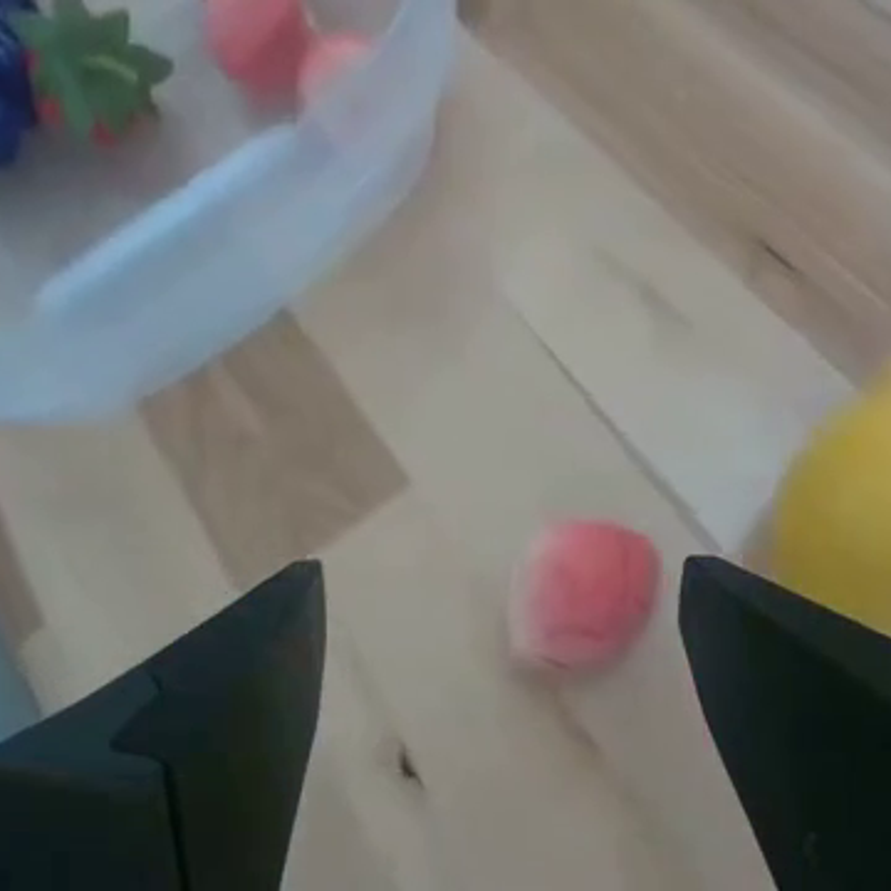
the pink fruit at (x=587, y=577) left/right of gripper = right
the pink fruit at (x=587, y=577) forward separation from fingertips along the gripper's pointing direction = 30 millimeters
